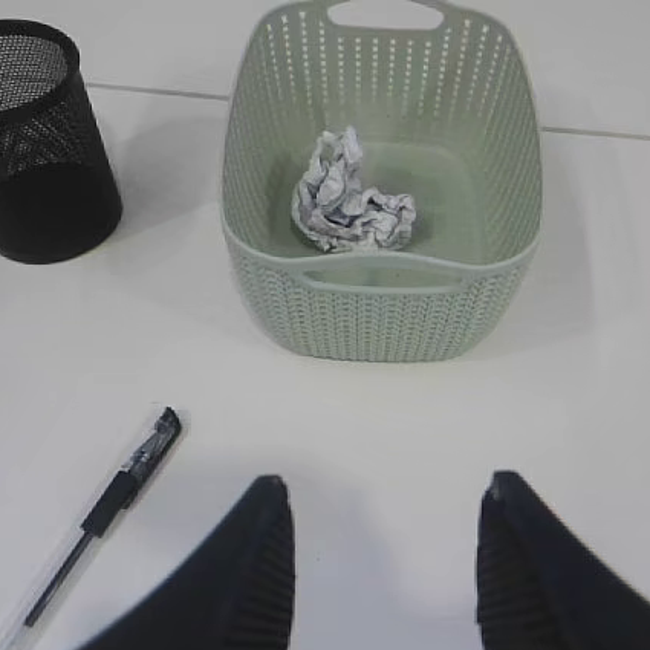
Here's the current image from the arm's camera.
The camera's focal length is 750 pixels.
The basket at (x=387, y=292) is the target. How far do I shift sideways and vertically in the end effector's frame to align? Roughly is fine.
right 1 cm, down 5 cm
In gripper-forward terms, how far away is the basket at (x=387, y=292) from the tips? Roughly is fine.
around 21 cm
